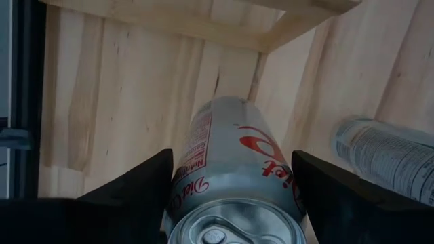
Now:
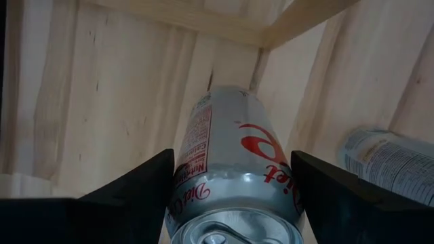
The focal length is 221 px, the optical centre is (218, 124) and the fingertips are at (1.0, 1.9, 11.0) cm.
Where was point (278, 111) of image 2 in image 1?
[276, 106]
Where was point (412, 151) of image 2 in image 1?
[390, 134]
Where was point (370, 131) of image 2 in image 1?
[357, 119]
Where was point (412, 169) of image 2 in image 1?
[385, 147]
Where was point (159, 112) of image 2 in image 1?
[174, 110]
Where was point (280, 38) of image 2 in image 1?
[275, 44]
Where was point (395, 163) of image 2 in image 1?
[373, 143]
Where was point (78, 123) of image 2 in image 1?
[105, 121]
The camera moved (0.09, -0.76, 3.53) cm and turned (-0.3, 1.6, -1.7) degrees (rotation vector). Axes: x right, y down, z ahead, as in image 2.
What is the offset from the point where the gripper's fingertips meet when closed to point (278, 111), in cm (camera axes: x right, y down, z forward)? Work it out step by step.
In image 1: (276, 106)
Lens distortion: small
Without the rotation = (276, 106) rotated by (0.3, -1.6, 1.7) degrees = (270, 107)
Disparity in x = 270 - 278 = -8 px, too small to triangulate
Estimated depth: about 21.8 cm
Right of the camera = (x - centre x) * depth / focal length = (278 - 218) * 21.8 / 221 = 5.9 cm
Down from the camera = (y - centre y) * depth / focal length = (111 - 124) * 21.8 / 221 = -1.3 cm
From the fingertips = (right, down, depth) - fingertips = (5.9, -1.3, 21.8) - (1.0, 1.9, 11.0) = (4.9, -3.2, 10.8) cm
Between the fingers? no
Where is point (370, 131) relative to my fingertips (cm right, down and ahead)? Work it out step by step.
In image 1: (357, 119)
Lens distortion: small
Without the rotation = (357, 119) rotated by (0.3, -1.6, 1.7) degrees = (349, 122)
Disparity in x = 349 - 370 = -21 px
Pixels from centre = 349 - 218 = 131 px
Depth = (focal length * move right - pixels from centre * move ahead) / disparity = (221 * 0.09 - 131 * 3.53) / (-21) = (19.89 - 462.43) / (-21) = -442.54 / (-21) = 21.1 cm
Right of the camera: about 14.8 cm
Down from the camera: about 0.7 cm
From the fingertips = (right, down, depth) - fingertips = (14.8, 0.7, 21.1) - (1.0, 1.9, 11.0) = (13.8, -1.2, 10.1) cm
Between the fingers? no
